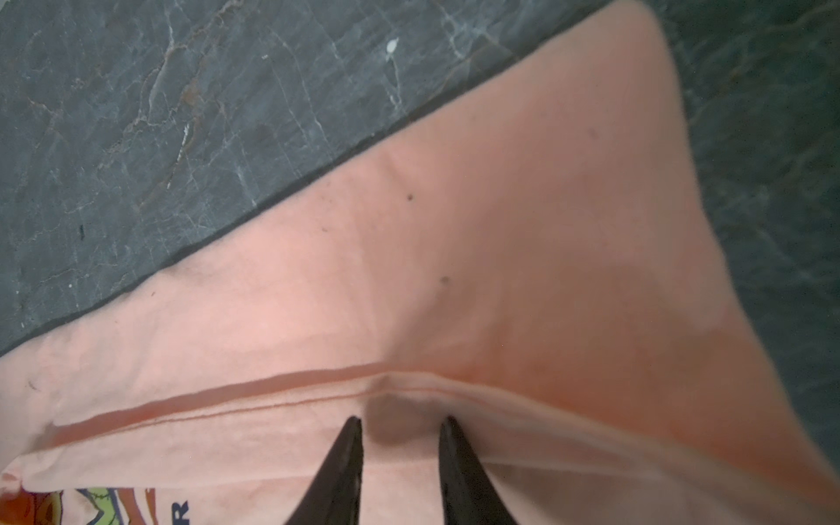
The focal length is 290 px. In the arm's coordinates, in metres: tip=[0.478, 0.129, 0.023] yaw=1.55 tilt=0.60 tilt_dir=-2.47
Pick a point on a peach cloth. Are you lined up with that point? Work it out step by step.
Peach cloth: pixel (494, 278)
Going straight down, the gripper lands at: (405, 423)
Gap right in the picture ≈ 0.029 m
Gap up in the picture ≈ 0.047 m
Picture right, in the arm's axes = (cos(yaw), sin(yaw)) = (cos(1.55), sin(1.55)) = (0.021, 1.000)
Picture up, in the arm's axes = (-sin(yaw), cos(yaw)) = (-1.000, 0.021)
Move = gap right × picture right + gap up × picture up = 0.029 × (0.021, 1.000) + 0.047 × (-1.000, 0.021) = (-0.046, 0.030) m
Target = tip + move = (0.478, 0.129) + (-0.046, 0.030) = (0.432, 0.159) m
Distance to move = √((-0.046)² + 0.030²) = 0.055 m
Lined up (within 0.02 m)? 0.055 ≥ 0.02, so no
